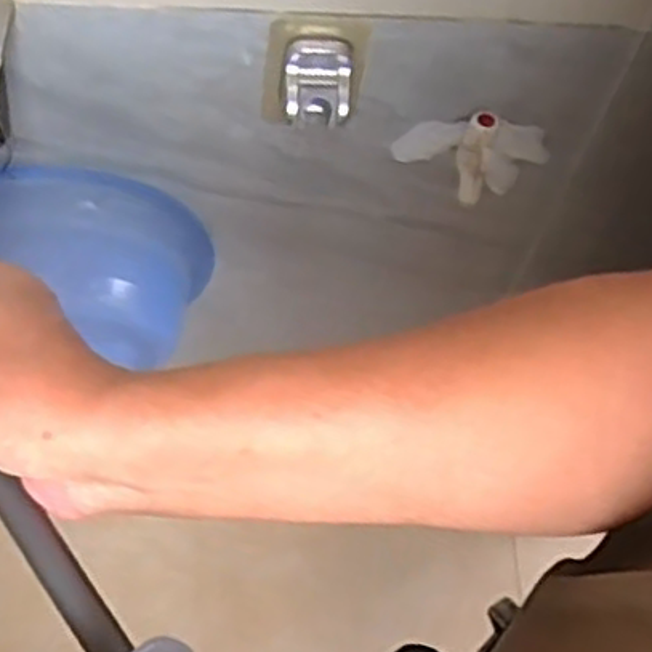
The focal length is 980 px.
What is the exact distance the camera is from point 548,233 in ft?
3.451

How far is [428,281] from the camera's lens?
3.678 ft

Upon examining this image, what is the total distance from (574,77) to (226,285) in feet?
1.449

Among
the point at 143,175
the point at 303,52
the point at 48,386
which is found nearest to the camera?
the point at 48,386

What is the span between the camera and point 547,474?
348 millimetres

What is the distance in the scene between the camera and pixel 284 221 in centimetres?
100.7

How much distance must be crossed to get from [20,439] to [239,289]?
782 millimetres

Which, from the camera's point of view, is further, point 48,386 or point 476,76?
point 476,76

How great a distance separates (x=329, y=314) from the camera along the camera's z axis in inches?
46.64

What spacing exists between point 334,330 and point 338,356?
2.855ft

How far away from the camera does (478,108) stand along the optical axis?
2.835 feet

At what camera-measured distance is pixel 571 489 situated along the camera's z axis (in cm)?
35.0

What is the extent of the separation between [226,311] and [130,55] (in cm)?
40.0

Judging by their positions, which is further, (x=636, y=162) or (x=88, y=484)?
(x=636, y=162)

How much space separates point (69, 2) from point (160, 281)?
291mm

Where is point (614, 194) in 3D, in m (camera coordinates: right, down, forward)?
(0.290, -0.135, 1.023)

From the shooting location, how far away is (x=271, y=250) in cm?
104.9

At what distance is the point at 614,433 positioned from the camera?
34.5cm

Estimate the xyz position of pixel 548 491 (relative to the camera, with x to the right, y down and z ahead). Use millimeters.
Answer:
(76, 57, 350)

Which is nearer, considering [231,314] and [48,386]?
[48,386]

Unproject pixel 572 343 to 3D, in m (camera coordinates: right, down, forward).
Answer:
(0.083, 0.006, 0.345)

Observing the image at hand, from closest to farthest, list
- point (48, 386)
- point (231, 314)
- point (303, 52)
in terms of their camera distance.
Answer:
point (48, 386) < point (303, 52) < point (231, 314)

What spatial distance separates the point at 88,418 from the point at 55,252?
572 mm
